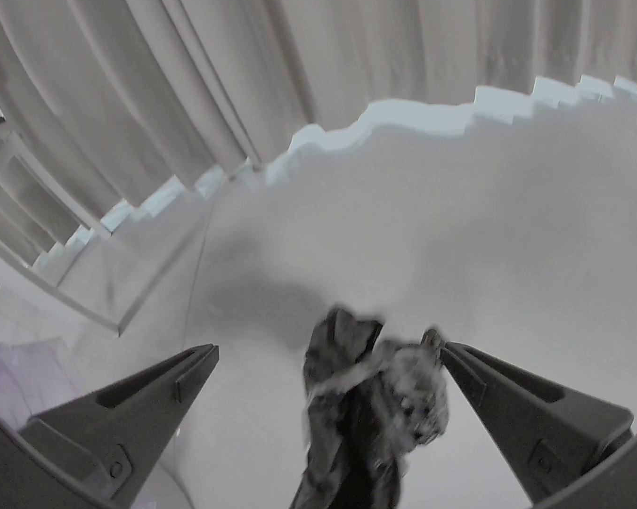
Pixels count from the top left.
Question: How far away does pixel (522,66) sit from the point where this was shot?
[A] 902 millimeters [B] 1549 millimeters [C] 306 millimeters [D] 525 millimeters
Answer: C

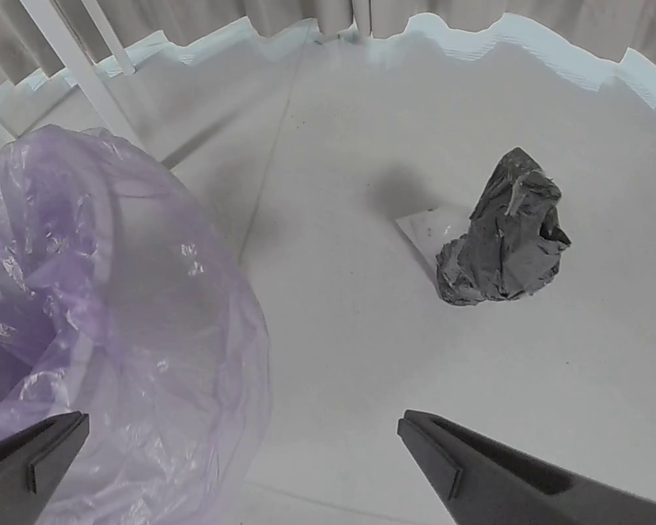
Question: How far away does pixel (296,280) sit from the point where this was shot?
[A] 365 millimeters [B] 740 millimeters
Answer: A

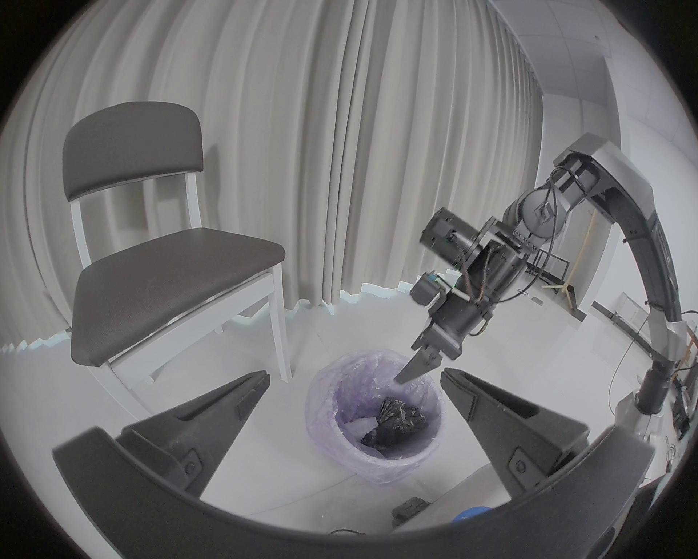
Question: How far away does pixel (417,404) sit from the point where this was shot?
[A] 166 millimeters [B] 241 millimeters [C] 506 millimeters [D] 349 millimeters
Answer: D

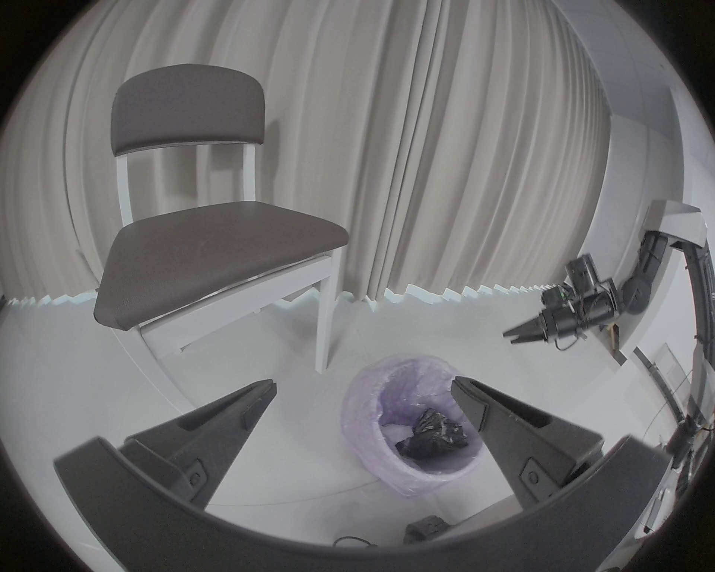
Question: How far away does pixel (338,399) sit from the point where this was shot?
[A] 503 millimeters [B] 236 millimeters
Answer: A

